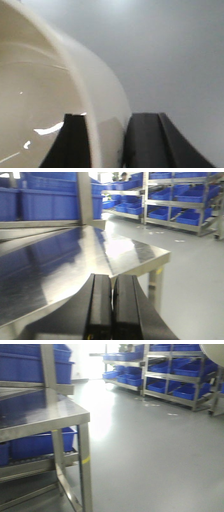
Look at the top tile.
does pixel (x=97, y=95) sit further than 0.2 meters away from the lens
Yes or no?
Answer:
No.
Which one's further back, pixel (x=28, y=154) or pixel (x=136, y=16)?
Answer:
Pixel (x=136, y=16).
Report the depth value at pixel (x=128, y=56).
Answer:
1.71 meters.
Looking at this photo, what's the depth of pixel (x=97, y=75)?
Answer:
0.11 meters.
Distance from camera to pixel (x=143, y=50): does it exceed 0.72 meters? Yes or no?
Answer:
Yes.
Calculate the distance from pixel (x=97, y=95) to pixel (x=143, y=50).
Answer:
1.66 meters.
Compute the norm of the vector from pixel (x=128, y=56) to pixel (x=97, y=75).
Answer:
1.61 meters.
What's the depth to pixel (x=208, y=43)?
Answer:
1.76 meters.
